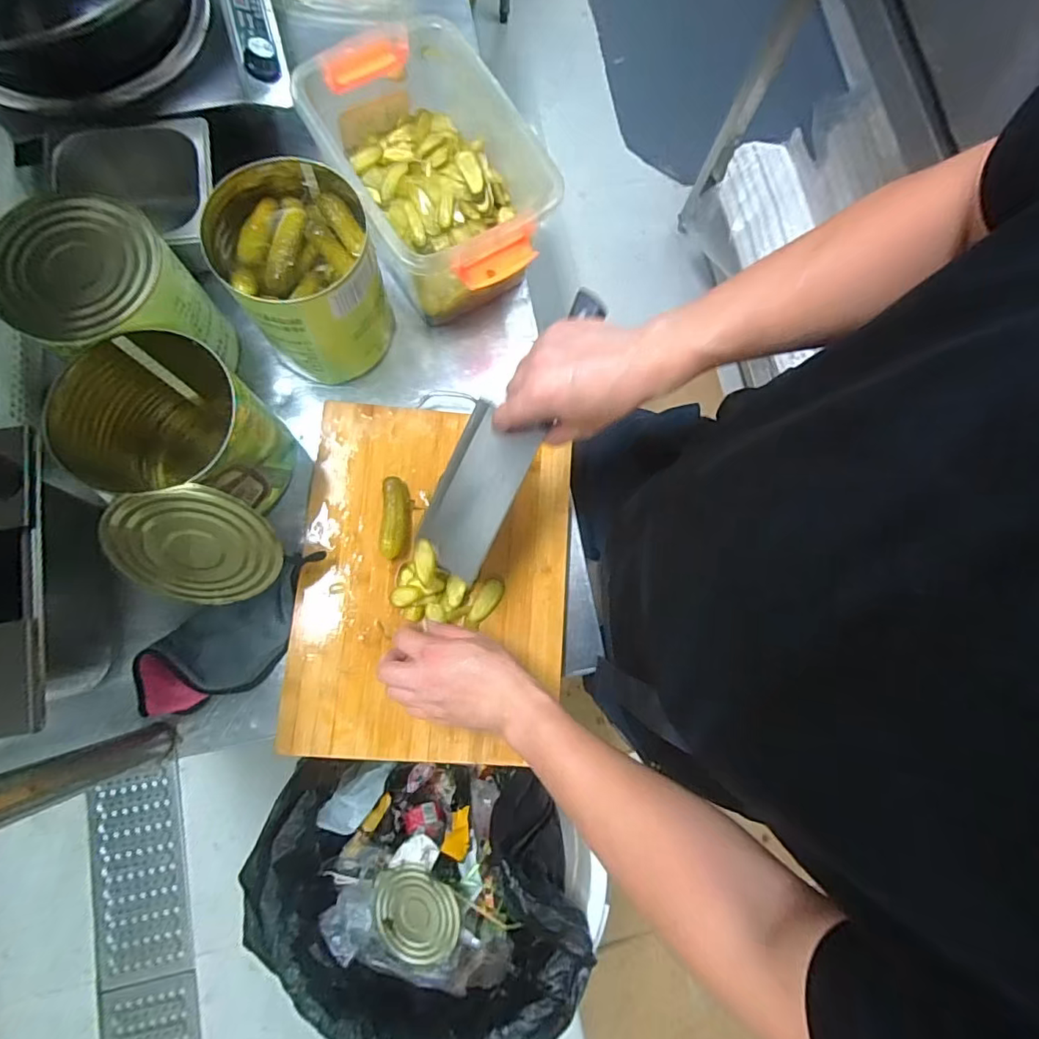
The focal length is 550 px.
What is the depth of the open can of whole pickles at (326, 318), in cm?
59.8
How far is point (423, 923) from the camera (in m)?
0.840
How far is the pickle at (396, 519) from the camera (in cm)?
61.7
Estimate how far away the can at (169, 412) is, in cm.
54.6
